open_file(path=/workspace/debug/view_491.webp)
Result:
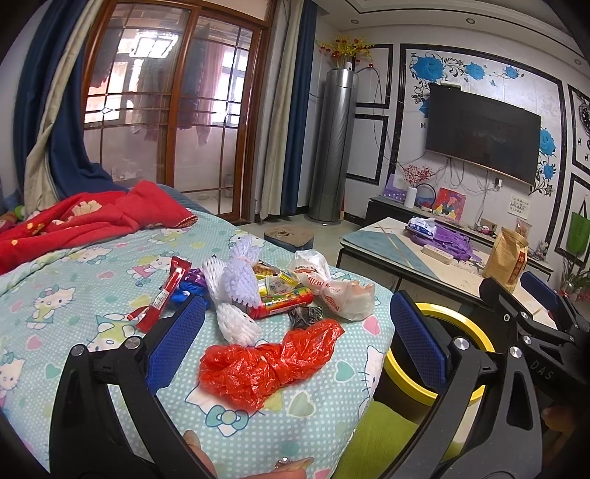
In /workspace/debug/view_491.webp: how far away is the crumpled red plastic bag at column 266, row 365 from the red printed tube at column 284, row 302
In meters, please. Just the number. 0.126
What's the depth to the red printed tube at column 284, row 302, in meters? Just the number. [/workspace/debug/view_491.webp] 0.300
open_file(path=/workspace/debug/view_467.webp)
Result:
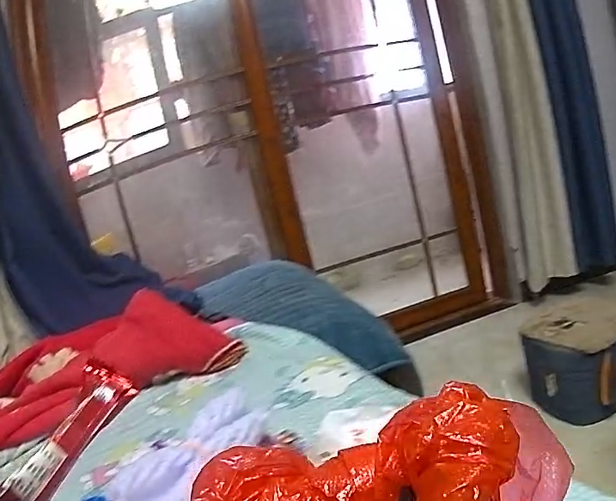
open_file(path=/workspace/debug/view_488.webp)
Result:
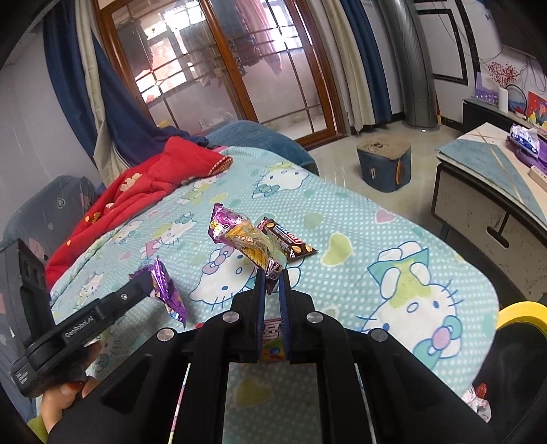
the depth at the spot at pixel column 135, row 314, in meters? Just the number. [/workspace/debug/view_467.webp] 0.729
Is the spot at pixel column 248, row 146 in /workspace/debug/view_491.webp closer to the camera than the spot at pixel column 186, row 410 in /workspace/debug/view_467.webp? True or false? false
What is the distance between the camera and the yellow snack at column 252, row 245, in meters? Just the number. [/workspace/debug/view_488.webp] 0.140
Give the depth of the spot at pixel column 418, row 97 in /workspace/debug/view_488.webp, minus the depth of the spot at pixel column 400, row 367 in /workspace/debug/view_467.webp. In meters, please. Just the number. 0.306
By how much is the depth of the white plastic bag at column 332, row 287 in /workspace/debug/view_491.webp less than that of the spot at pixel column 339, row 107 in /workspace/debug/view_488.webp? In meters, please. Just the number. 1.398
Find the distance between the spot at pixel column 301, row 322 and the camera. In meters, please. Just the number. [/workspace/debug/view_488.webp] 0.078
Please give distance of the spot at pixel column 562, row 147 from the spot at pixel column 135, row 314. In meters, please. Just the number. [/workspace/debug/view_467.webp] 1.800
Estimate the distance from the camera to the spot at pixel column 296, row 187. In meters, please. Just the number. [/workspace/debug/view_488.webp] 0.306
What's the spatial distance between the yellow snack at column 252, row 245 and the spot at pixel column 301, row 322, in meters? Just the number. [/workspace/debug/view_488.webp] 0.071
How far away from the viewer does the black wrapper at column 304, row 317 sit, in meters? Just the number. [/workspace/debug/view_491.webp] 0.281
